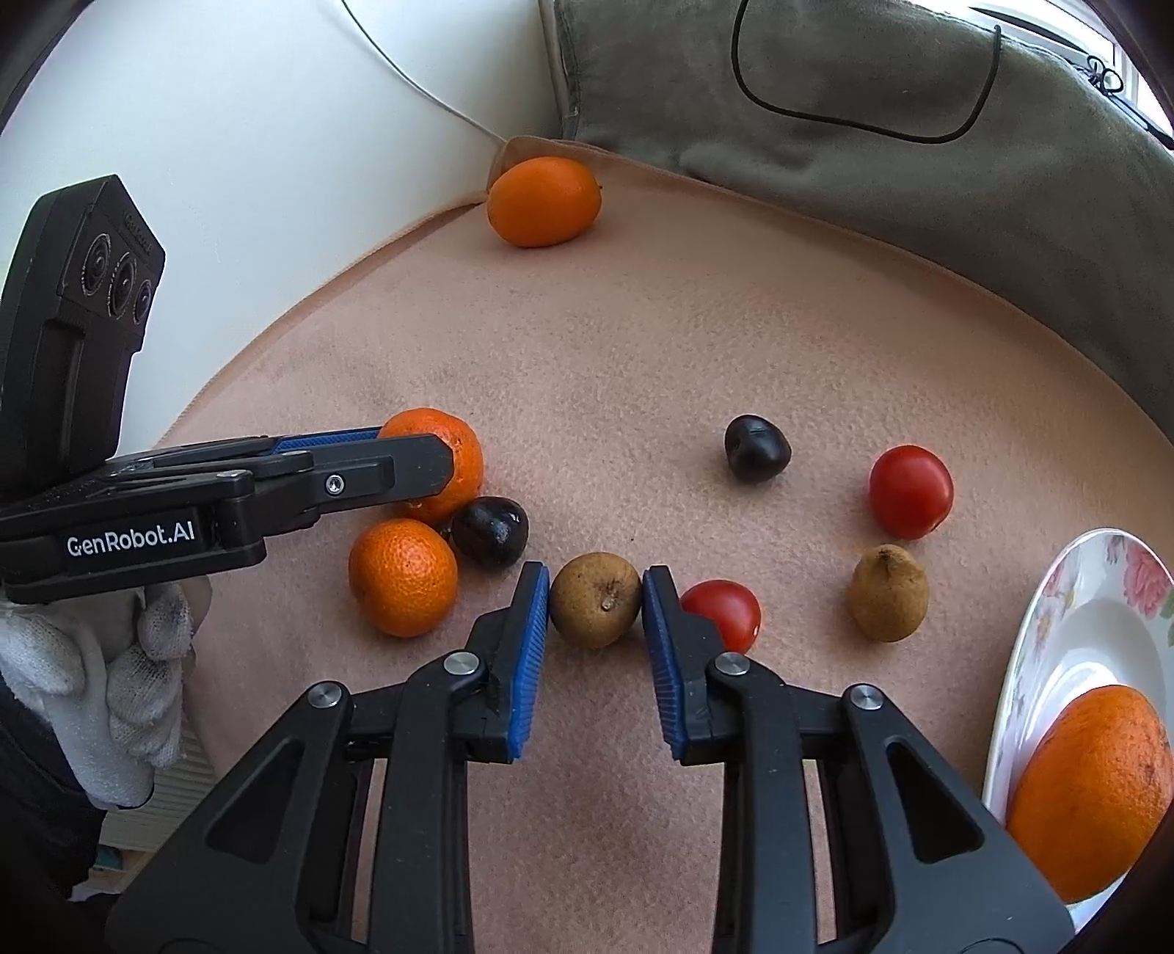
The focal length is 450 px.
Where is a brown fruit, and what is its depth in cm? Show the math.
Pixel: (596, 588)
Opposite edges: (595, 552), (595, 648)
Size in the image = 648 - 552 = 96 px
Real size ≈ 2.6 cm
Distance from the camera = focal length × real size / size in the image = 450 × 2.6 / 96 = 12.2 cm
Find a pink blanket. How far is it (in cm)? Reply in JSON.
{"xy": [601, 362], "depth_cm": 20.3}
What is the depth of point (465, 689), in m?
0.072
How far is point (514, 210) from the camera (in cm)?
25.6
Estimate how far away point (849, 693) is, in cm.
6.5
